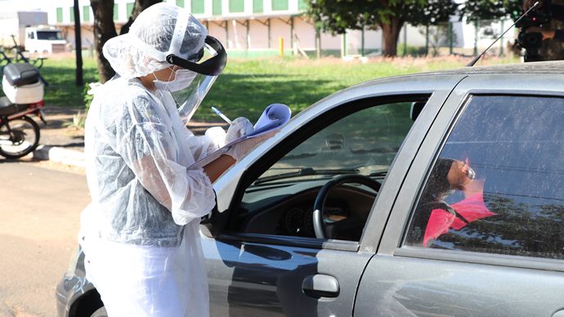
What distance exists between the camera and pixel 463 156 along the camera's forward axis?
5023 millimetres

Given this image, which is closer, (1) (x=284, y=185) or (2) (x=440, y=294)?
(2) (x=440, y=294)

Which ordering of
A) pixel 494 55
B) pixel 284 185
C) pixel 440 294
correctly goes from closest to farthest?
pixel 440 294 → pixel 284 185 → pixel 494 55

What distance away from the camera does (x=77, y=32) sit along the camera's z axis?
4578 cm

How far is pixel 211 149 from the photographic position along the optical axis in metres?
6.13

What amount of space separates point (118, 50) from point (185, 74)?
25cm

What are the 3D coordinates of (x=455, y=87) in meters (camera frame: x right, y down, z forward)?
(0.57, -0.23, 5.21)

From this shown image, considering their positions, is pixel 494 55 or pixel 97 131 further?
pixel 494 55

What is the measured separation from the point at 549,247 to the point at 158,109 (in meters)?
1.61

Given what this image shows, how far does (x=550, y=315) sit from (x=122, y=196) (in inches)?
72.6

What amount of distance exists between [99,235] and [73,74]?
179 feet

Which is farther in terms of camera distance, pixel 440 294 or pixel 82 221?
pixel 82 221

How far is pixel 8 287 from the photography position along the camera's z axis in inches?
451

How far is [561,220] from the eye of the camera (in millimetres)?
4523

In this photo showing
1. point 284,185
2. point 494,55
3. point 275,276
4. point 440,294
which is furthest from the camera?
point 494,55

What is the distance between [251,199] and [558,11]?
480 cm

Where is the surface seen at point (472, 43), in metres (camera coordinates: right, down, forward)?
(9.51, -5.72, 78.75)

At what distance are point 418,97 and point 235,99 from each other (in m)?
32.7

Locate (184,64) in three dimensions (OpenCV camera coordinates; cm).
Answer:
(-34, -32, 547)

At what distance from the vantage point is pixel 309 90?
138 ft

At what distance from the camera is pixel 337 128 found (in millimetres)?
6914

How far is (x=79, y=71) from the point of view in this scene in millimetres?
45687

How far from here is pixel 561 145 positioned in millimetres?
4613
